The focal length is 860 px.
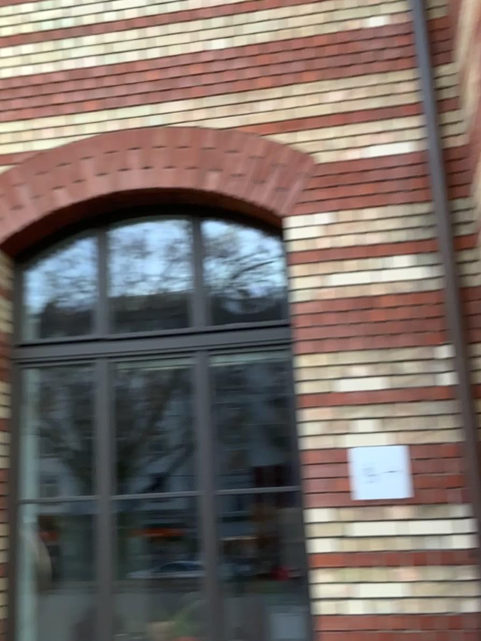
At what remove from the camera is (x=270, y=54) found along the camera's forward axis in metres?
4.94

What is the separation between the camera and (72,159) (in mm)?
4911

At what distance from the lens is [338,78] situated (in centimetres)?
481

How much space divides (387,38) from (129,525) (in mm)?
3033

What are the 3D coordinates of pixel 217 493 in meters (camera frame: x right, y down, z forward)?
(-0.13, 0.94, 4.71)

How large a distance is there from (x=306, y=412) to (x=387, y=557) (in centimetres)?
80

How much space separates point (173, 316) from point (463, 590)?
210cm

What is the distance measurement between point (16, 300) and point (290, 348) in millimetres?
1582

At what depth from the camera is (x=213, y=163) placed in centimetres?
481

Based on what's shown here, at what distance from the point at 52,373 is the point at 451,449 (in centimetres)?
221

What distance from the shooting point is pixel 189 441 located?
15.7 feet

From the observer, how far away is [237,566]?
4.61 meters

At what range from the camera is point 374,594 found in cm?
420

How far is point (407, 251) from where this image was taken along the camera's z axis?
4.54 meters

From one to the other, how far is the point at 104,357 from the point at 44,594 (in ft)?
4.33

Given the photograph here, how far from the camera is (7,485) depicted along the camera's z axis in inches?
181

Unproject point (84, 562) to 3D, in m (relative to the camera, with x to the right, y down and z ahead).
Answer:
(-0.84, 1.30, 4.65)

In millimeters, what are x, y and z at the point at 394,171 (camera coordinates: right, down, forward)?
(825, -799, 4645)
